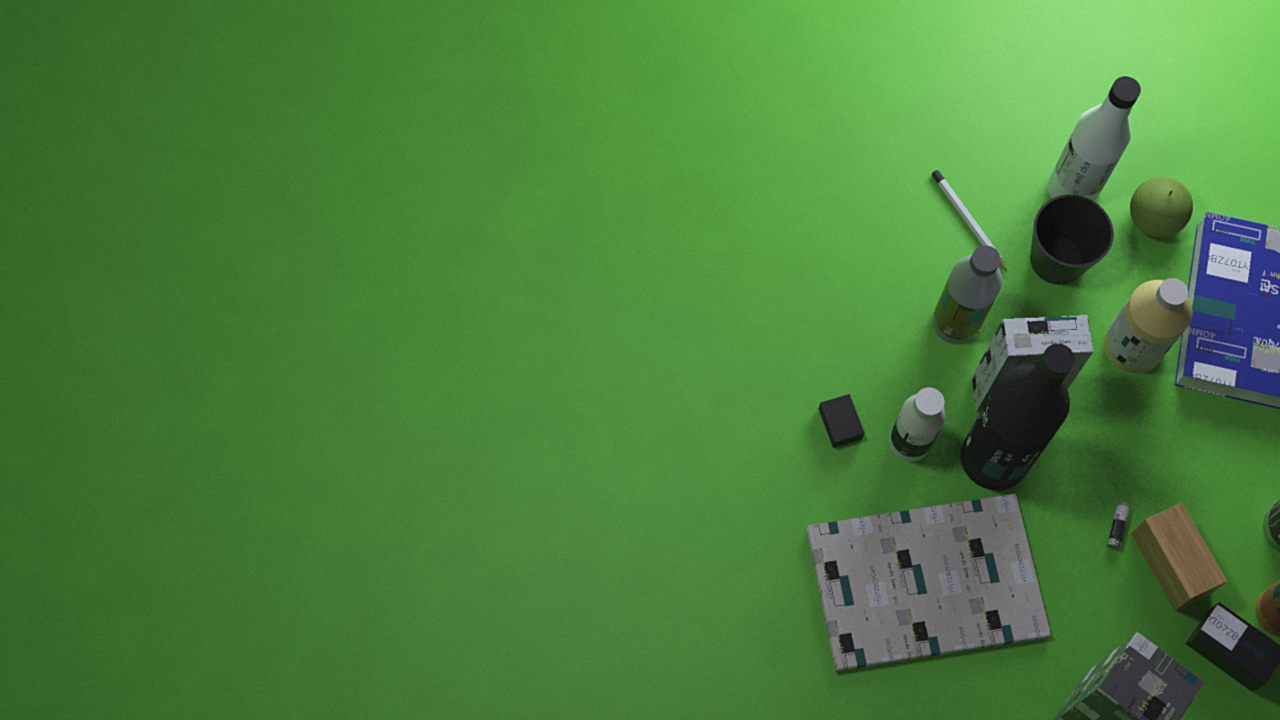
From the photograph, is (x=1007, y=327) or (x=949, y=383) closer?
(x=1007, y=327)

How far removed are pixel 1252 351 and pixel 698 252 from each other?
2.052 ft

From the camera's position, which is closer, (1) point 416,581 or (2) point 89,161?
(1) point 416,581

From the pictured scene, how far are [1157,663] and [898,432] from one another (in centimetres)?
37.5

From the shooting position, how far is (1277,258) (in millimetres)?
2030

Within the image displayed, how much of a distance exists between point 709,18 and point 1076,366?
2.078 feet

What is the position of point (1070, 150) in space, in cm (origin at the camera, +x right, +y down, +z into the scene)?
(47.8, -23.3, 199.3)

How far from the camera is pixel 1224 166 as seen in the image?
2108 millimetres

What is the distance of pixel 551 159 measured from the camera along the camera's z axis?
6.877 ft

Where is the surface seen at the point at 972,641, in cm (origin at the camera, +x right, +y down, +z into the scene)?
(34.9, 29.6, 188.5)

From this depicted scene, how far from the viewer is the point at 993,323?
2.031 metres

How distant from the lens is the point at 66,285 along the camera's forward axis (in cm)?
202.8

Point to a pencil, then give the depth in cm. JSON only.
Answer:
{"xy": [963, 211], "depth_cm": 207.1}

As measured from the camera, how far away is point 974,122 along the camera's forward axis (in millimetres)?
2124

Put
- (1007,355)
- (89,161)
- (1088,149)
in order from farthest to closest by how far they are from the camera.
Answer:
(89,161), (1088,149), (1007,355)

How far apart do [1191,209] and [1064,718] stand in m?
0.607

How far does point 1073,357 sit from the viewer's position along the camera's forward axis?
1693 mm

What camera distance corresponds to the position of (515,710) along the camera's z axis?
6.113ft
